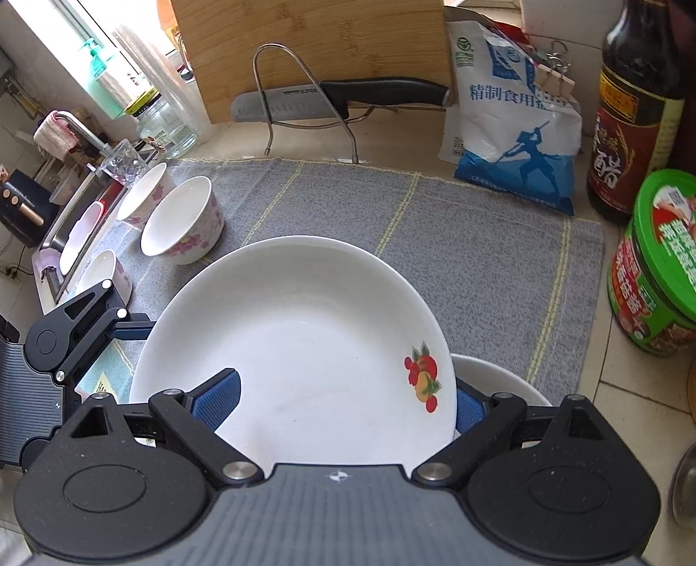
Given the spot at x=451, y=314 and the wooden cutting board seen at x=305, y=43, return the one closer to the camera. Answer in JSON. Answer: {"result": "spot at x=451, y=314"}
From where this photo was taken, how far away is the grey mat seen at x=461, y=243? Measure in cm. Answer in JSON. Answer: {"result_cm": 25.4}
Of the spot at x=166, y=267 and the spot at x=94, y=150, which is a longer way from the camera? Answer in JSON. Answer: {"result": "spot at x=94, y=150"}
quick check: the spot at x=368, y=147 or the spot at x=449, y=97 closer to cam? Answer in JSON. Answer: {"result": "spot at x=449, y=97"}
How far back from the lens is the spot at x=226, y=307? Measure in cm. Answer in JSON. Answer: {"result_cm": 17.7}
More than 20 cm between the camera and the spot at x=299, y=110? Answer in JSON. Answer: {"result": true}
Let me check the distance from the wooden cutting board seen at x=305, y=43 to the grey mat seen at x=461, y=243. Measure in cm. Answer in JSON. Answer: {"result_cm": 26.3}
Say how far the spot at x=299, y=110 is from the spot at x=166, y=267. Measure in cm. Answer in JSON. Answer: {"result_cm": 25.6}
